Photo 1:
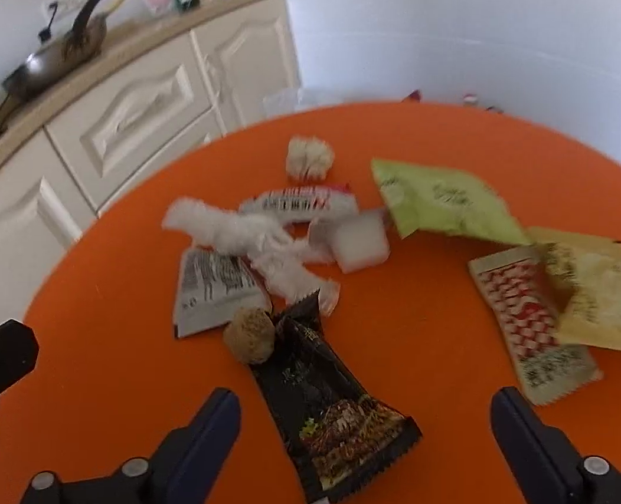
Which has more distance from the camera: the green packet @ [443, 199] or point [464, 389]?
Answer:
The more distant is the green packet @ [443, 199].
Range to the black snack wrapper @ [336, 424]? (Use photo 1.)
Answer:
About 13.7 cm.
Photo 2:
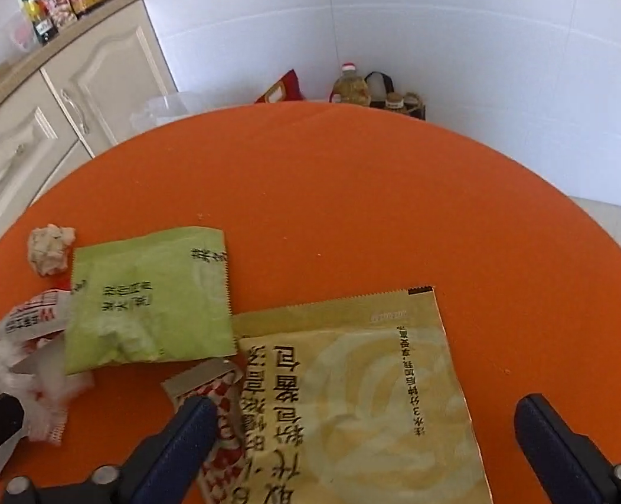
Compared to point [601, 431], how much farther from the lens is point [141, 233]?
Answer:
by 10.6 cm
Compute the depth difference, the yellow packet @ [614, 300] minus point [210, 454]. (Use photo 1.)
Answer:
Roughly 5.5 cm farther from the camera.
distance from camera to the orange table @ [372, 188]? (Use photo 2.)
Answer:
Close to 18.4 cm.
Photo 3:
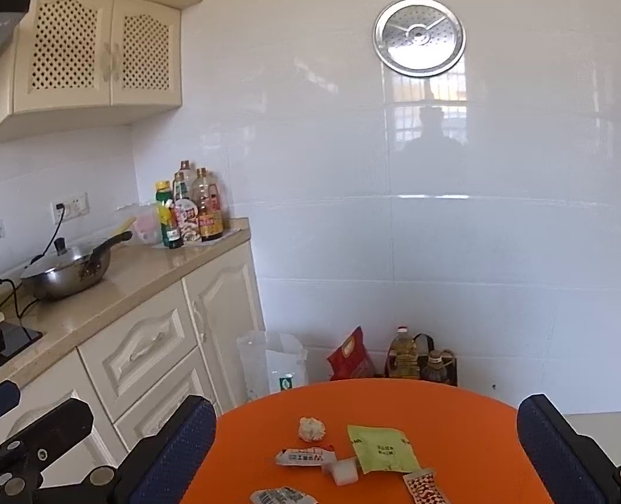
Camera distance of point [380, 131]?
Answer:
115.9 cm.
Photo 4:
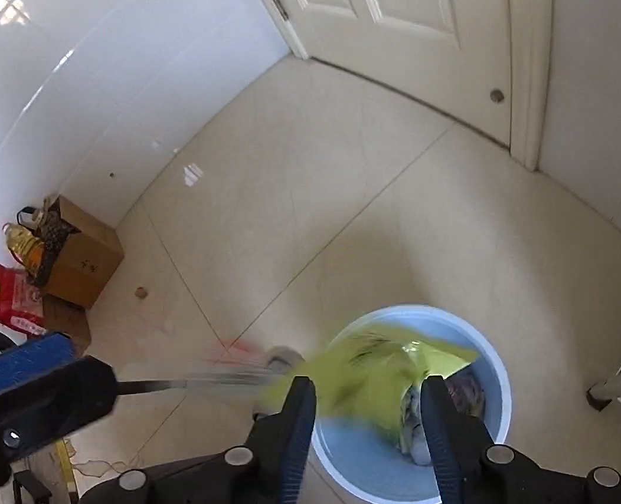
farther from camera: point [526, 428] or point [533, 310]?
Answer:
I'd go with point [533, 310].
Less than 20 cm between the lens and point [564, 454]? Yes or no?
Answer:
No
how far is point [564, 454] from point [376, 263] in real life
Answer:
They're about 56.6 cm apart.
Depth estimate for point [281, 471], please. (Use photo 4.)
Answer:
Maybe 7.3 cm.
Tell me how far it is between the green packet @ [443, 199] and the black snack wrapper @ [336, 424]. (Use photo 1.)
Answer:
Just about 13.0 cm.
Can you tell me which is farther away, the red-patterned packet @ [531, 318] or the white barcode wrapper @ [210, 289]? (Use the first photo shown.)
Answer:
The white barcode wrapper is the more distant one.
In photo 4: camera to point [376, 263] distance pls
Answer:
Its depth is about 79.5 cm.
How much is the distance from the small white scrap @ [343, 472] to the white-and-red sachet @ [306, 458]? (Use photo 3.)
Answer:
~5.2 cm
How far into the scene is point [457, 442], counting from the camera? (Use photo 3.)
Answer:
Roughly 39.9 cm.
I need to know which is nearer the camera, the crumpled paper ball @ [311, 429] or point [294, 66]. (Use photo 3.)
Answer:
Pretty sure it's the crumpled paper ball @ [311, 429].
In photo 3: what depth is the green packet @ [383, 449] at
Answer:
About 38.3 cm from the camera.
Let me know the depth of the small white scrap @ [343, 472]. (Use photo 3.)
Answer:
About 36.5 cm from the camera.
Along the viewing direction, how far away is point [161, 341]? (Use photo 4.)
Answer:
Point [161, 341] sits about 96.3 cm away.
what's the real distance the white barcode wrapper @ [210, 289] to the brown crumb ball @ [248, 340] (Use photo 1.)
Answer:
I'd say 4.9 cm.
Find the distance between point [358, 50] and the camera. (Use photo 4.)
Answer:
It's roughly 97.6 cm from the lens.
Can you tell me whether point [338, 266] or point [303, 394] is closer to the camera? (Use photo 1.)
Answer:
It's point [303, 394].
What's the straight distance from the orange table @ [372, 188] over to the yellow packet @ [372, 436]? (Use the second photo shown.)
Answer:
I'd say 12.4 cm.
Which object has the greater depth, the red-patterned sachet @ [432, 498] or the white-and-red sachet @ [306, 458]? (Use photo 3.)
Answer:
That's the white-and-red sachet.
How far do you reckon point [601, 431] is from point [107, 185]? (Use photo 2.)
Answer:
It comes to 32.7 cm.
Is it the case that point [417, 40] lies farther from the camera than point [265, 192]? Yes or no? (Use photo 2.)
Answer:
Yes
